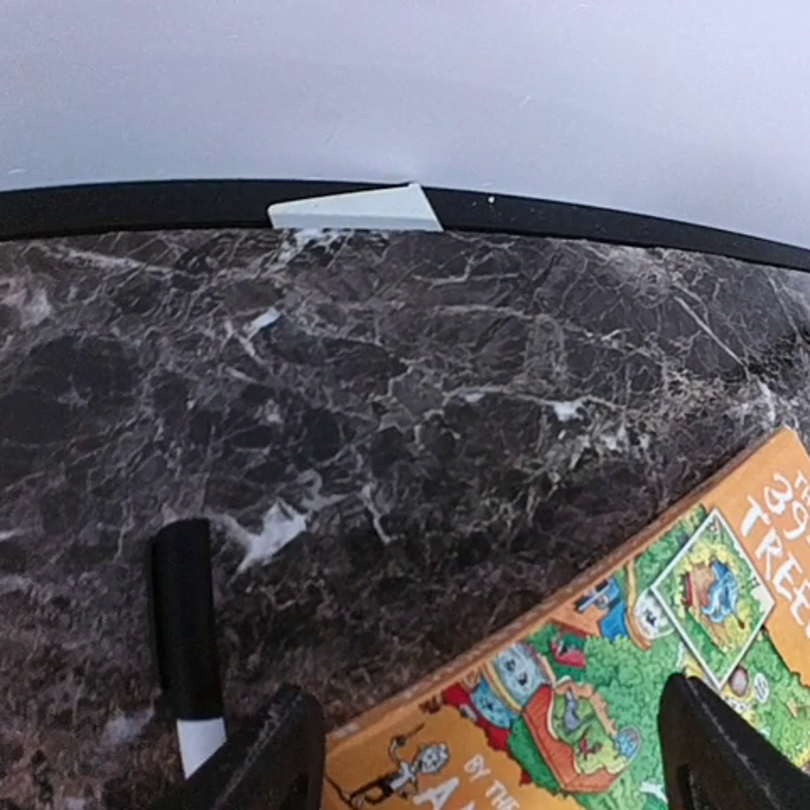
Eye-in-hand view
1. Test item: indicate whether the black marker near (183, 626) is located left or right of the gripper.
left
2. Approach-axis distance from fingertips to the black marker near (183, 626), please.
~11 mm
